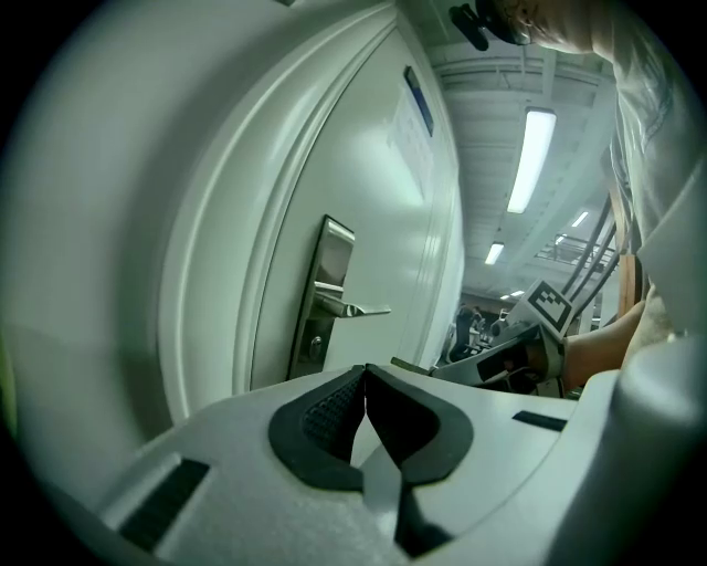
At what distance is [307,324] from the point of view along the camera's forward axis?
0.237m

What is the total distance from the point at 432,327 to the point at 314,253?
109.9 cm

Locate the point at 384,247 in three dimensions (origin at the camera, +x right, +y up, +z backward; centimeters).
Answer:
(7.0, 8.7, -39.5)

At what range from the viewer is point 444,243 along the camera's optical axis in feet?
3.084

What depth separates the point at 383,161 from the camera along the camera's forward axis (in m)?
0.323

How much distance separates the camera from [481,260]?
3094 millimetres

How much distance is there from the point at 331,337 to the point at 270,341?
0.123 meters

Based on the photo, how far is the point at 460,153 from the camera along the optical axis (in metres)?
1.252

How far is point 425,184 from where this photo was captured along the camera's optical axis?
55.1 centimetres

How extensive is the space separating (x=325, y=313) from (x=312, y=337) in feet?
0.144

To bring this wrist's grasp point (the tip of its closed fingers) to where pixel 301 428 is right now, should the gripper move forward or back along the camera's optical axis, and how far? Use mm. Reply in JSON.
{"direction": "back", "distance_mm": 65}

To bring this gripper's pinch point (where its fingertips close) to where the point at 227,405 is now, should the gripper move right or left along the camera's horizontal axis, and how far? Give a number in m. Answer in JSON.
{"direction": "left", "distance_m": 0.063}

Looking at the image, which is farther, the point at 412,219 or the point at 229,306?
the point at 412,219

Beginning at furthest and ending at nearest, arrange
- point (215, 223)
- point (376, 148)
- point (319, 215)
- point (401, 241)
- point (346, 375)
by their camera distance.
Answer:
point (401, 241), point (376, 148), point (319, 215), point (215, 223), point (346, 375)

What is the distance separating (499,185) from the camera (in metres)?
1.393

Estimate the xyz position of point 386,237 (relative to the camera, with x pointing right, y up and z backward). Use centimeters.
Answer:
(7.2, 11.1, -39.1)

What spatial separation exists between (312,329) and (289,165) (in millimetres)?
229

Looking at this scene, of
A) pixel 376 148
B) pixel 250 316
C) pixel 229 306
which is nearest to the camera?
pixel 229 306

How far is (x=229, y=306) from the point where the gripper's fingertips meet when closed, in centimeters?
14.8

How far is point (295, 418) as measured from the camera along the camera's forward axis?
0.049 m

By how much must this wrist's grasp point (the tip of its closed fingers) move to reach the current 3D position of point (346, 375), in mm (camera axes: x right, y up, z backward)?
(-14, -4, 14)

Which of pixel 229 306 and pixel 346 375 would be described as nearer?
pixel 346 375

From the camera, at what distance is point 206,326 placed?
12.5 centimetres

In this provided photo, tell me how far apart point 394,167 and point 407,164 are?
85 millimetres

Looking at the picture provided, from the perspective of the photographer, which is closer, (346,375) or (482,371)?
(346,375)

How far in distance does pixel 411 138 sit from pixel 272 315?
0.598 metres

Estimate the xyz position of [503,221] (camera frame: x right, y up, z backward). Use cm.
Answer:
(217.1, 90.9, -191.3)
